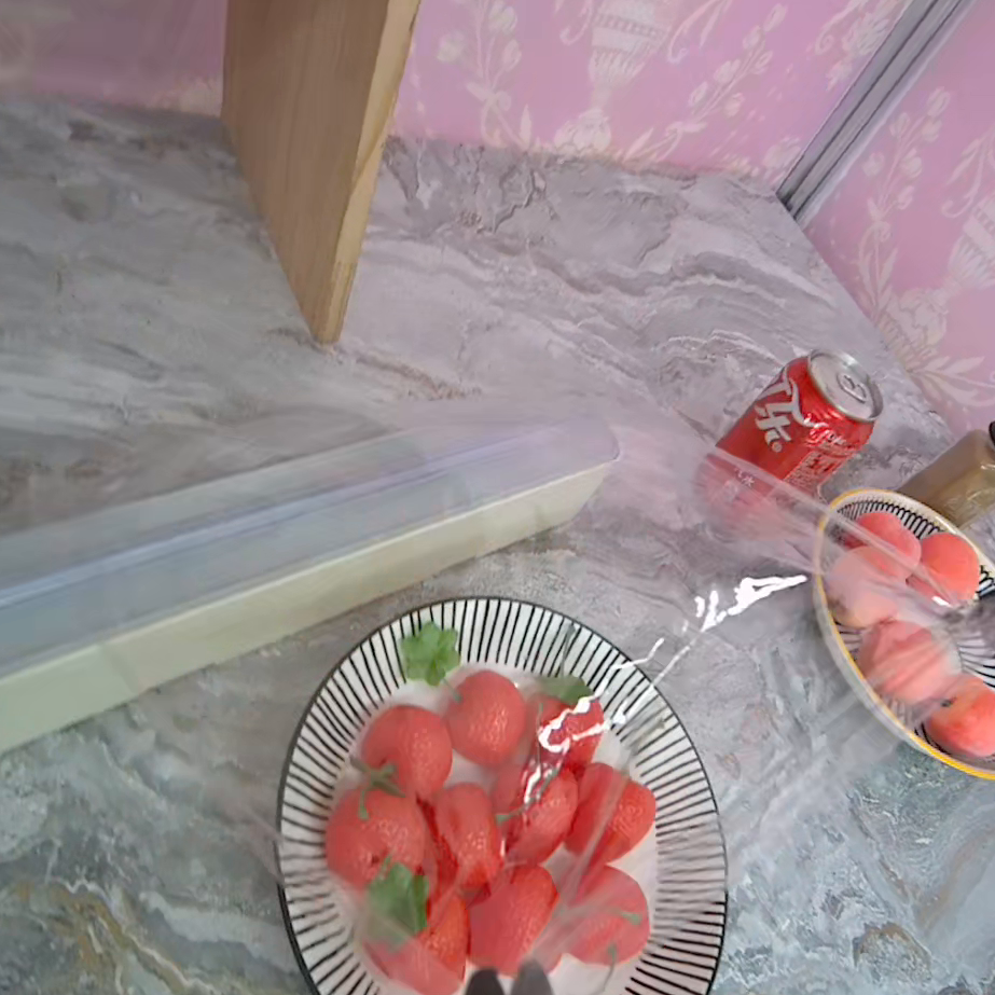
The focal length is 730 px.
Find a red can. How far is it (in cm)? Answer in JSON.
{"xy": [799, 420], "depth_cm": 43.0}
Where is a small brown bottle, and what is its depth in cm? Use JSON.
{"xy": [971, 469], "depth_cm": 53.2}
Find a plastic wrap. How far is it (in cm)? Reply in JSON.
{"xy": [717, 613], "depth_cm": 46.9}
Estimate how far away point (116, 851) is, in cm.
28.2
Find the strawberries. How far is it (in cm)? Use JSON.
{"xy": [413, 748], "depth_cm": 30.4}
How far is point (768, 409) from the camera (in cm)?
44.7
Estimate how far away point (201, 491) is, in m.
0.30
